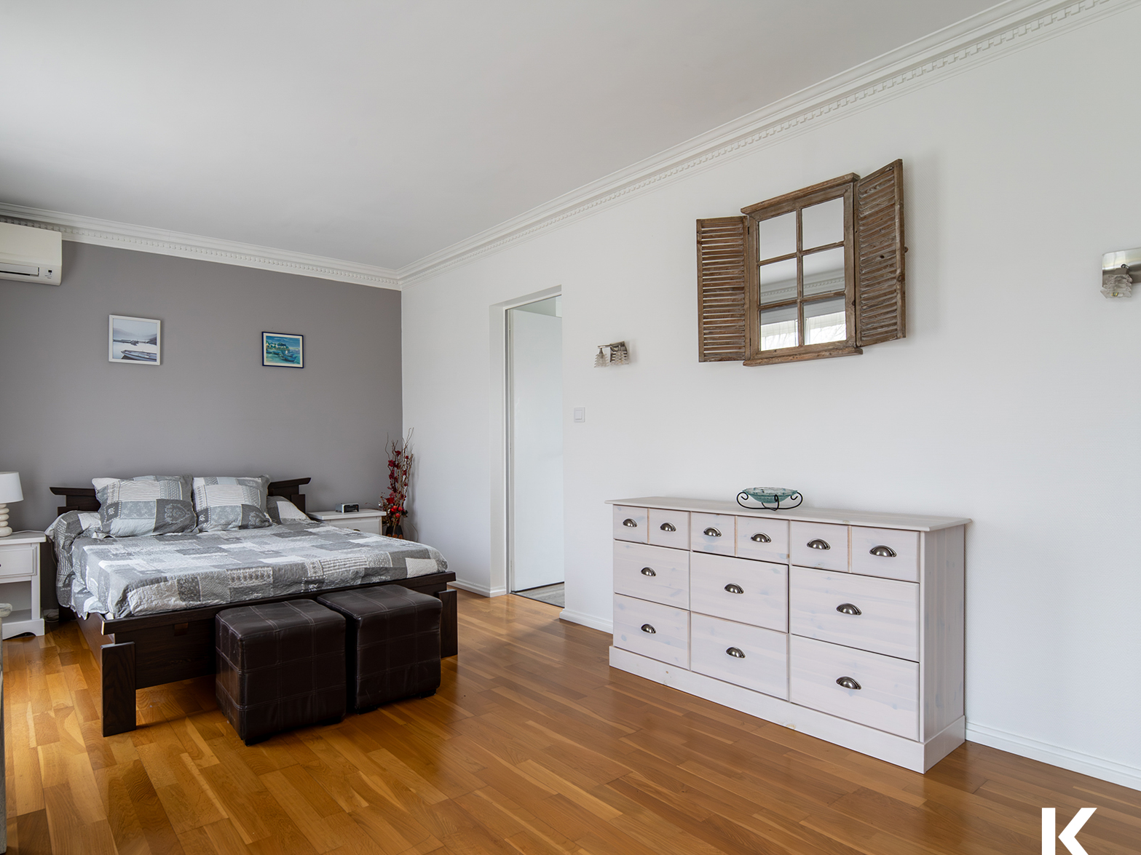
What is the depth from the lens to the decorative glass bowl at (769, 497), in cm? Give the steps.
Edges: (736, 497), (802, 500)
Real span across the line of sight ≈ 30.0 cm
Apparent span = √((802 − 736)² + (500 − 497)²) = 66 px
Focal length ≈ 660 px
Distance = focal length × real span ÷ apparent span = 660 × 30.0 ÷ 66 = 300.0 cm
